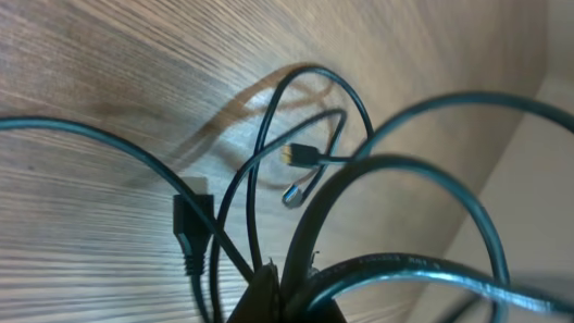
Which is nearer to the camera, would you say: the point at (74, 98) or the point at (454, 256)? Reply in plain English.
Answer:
the point at (74, 98)
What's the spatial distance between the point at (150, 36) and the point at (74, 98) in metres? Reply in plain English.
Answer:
roughly 0.048 m
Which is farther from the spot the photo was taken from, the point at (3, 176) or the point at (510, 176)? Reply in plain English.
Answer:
The point at (510, 176) is more distant.
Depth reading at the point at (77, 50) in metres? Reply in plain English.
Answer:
Around 0.161 m.
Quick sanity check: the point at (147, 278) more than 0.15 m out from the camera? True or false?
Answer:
true
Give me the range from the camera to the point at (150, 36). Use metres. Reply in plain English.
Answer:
Somewhere near 0.180 m.
